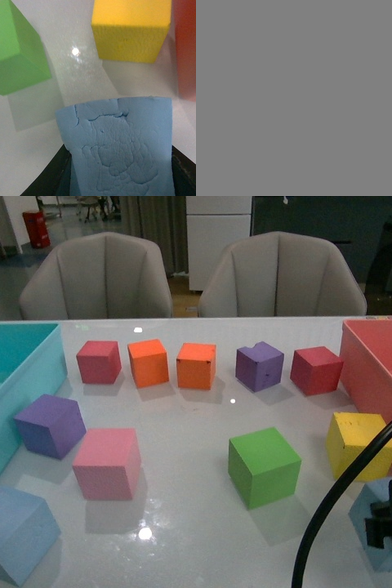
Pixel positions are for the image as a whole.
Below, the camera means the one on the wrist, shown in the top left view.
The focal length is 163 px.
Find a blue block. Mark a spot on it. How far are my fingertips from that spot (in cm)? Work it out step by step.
Where the fingertips would meet: at (106, 136), depth ≈ 10.0 cm
Blue block: at (118, 151), depth ≈ 7.7 cm
Forward = object depth − fingertip depth = 7.7 − 10.0 = -2.3 cm
Right of the fingertips ≈ 0.4 cm
Down from the fingertips ≈ 0.2 cm
Distance = √(forward² + right² + down²) = √((-2.3)² + 0.4² + 0.2²) = 2.3 cm
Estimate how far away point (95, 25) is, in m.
0.13
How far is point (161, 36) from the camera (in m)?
0.13
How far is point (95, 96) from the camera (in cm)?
18.1
